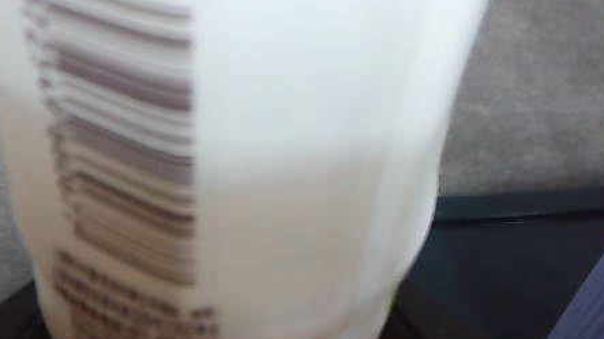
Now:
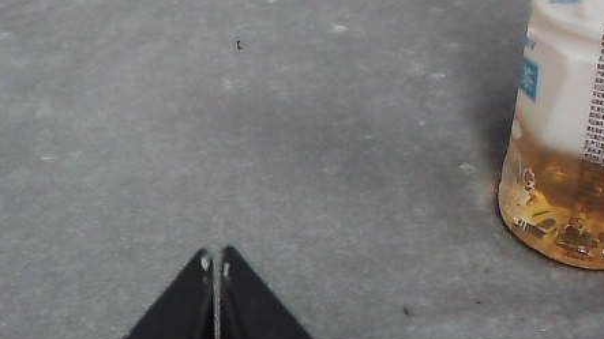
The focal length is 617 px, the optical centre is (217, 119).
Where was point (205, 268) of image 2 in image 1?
on the gripper
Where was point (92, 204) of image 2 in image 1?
out of view
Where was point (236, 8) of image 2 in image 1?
out of view
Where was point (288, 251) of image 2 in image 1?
out of view
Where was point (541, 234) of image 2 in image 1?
out of view
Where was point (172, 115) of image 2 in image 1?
out of view
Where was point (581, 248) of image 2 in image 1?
out of view
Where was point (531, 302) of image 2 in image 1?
out of view
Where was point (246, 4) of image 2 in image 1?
out of view
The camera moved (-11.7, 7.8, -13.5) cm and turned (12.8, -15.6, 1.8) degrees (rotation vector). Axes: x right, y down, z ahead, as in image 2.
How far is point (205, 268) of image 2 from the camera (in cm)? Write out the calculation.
Same point in image 1: it moves with the camera, so can't triangulate
Depth ≈ 11.1 cm
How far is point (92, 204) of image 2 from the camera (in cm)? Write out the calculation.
Same point in image 1: out of view, so can't triangulate
Depth ≈ 32.5 cm
